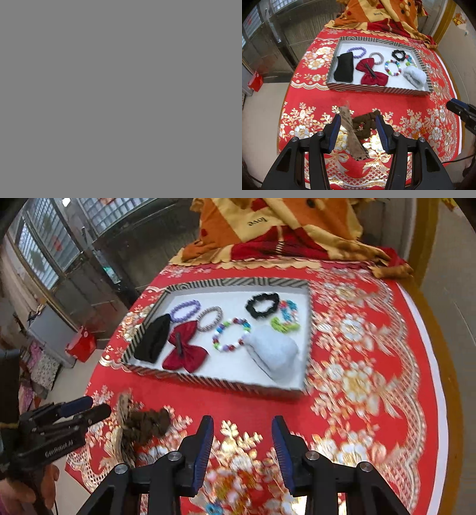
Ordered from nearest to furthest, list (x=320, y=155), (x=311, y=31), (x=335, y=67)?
(x=320, y=155) < (x=335, y=67) < (x=311, y=31)

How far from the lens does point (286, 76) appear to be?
1.21m

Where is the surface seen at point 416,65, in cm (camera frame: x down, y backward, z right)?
(-12.3, -29.9, 23.9)

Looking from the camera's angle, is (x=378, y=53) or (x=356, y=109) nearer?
(x=356, y=109)

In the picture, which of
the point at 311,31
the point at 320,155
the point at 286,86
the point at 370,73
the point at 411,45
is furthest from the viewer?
the point at 286,86

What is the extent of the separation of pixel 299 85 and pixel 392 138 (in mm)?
291

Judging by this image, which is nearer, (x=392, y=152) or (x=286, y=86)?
(x=392, y=152)

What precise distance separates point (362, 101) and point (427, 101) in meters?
0.23

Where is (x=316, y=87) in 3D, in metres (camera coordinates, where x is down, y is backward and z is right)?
(-0.025, -0.249, -0.124)

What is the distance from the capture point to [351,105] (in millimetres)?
232

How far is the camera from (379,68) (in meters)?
0.28

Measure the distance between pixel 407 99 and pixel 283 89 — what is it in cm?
167.7

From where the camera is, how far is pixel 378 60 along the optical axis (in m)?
0.30

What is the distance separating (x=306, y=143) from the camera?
0.07 meters

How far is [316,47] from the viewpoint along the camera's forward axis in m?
0.33

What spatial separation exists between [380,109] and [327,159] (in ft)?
0.62

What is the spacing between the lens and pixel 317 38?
0.35 m

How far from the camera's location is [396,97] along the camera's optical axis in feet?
0.81

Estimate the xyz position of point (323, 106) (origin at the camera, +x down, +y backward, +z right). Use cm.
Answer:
(2.9, -22.7, -9.2)

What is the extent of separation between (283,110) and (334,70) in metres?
0.20

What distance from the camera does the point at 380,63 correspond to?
0.945ft

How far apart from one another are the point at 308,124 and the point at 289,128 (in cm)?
6.8

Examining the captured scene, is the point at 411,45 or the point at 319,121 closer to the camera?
the point at 319,121
